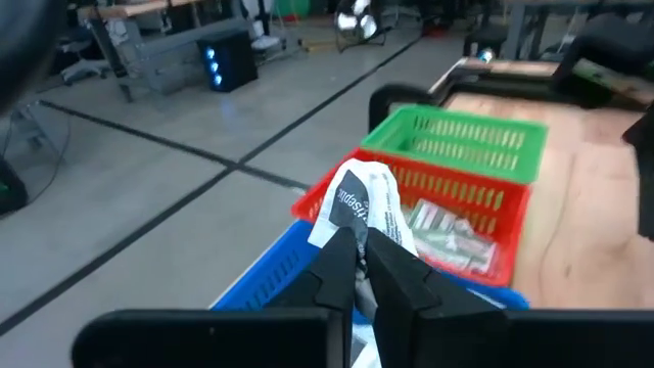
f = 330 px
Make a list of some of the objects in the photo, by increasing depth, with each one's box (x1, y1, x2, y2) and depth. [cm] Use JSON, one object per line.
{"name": "blue plastic basket", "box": [211, 221, 528, 310], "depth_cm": 23.5}
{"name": "red plastic basket", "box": [291, 148, 529, 286], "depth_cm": 27.1}
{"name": "green plastic basket", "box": [362, 105, 547, 184], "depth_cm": 34.9}
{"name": "gray metal desk", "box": [79, 0, 249, 102], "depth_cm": 286.9}

